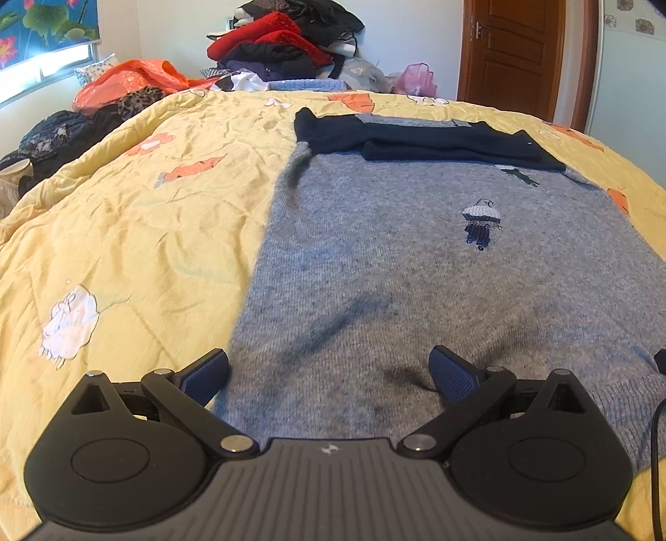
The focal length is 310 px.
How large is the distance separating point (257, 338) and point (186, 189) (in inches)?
8.20

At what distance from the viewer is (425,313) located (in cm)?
16.4

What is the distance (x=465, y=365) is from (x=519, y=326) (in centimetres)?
7.1

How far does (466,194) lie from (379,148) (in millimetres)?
112

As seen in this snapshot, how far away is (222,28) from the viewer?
5.665 feet

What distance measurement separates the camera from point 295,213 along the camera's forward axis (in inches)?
9.33

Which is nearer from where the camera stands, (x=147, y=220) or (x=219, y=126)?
(x=147, y=220)

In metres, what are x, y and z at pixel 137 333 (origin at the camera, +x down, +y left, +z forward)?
(0.033, 0.110, 0.153)

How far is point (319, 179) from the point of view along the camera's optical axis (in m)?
0.282

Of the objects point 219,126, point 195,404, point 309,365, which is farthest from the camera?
point 219,126

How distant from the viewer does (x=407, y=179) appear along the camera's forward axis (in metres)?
0.287

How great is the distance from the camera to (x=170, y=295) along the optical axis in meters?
0.176

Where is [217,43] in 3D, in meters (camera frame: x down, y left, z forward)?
(-1.388, 0.666, 1.378)

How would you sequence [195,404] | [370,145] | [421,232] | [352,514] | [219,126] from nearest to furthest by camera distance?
[352,514]
[195,404]
[421,232]
[370,145]
[219,126]

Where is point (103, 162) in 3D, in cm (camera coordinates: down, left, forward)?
(-19.7, 38.7, 40.3)

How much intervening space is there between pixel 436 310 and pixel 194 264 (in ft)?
0.513

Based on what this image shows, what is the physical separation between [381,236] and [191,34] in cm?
271.8

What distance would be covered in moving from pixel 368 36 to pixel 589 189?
216.4 centimetres

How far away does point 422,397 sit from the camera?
0.128 metres

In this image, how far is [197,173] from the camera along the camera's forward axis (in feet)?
1.023

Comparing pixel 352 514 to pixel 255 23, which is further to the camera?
pixel 255 23

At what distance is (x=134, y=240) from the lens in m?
0.220

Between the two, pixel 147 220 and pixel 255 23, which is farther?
pixel 255 23
